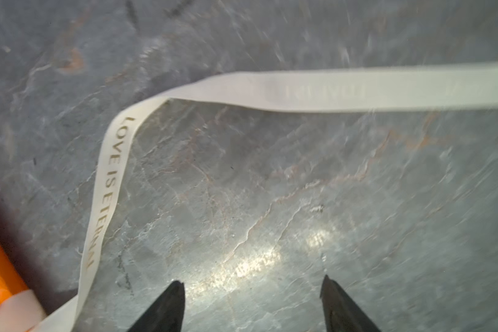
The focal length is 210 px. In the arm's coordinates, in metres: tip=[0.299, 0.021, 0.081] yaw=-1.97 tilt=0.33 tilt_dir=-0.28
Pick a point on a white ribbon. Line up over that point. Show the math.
White ribbon: pixel (492, 84)
Where the gripper would land: (254, 229)
Gap right in the image ≈ 0.166 m
Gap up in the image ≈ 0.100 m
Image right, in the arm's axes = (cos(yaw), sin(yaw)) = (cos(-1.97), sin(-1.97)) = (-0.389, -0.921)
Image up, in the arm's axes = (-sin(yaw), cos(yaw)) = (0.921, -0.389)
Move = gap right × image right + gap up × image up = 0.166 × (-0.389, -0.921) + 0.100 × (0.921, -0.389) = (0.028, -0.192) m
Goal = tip + move = (0.299, 0.021) + (0.028, -0.192) = (0.327, -0.171) m
Distance to move = √(0.028² + (-0.192)²) = 0.194 m
Already lined up (within 0.02 m)? 0.194 ≥ 0.02, so no
